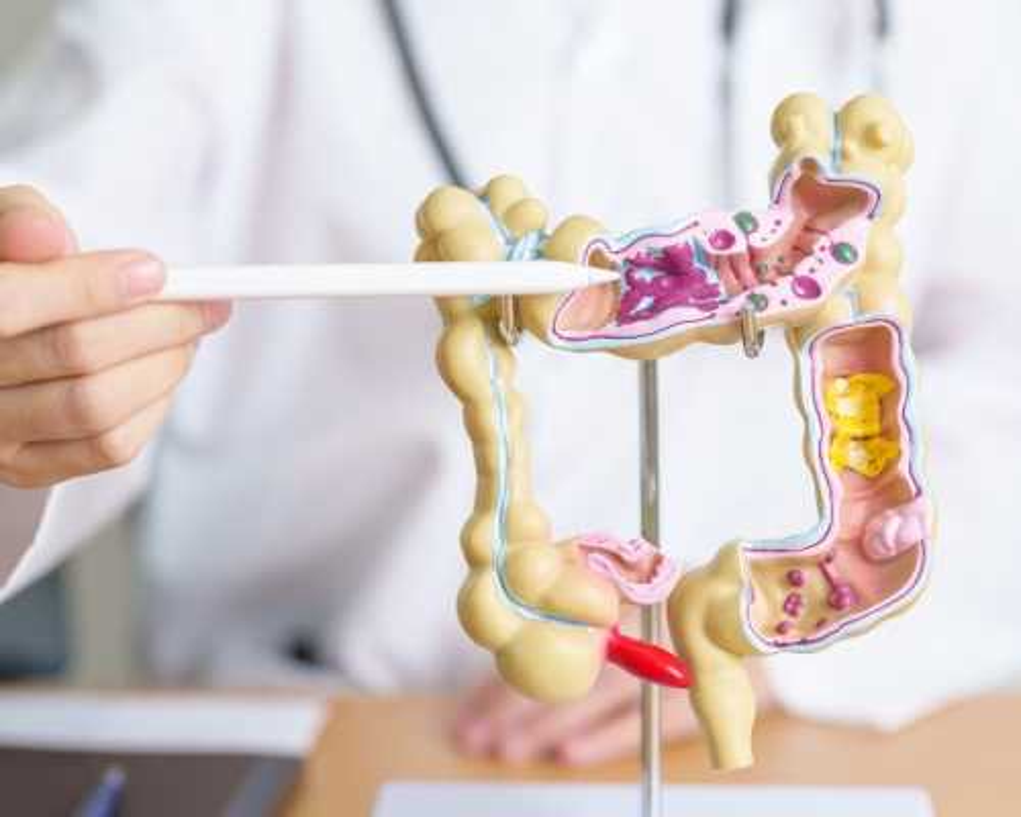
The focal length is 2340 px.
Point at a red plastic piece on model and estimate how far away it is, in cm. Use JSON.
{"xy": [648, 660], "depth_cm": 61.2}
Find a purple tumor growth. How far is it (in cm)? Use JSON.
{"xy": [664, 282], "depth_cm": 60.7}
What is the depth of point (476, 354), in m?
0.613
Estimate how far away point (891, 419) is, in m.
0.605
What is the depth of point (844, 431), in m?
0.604
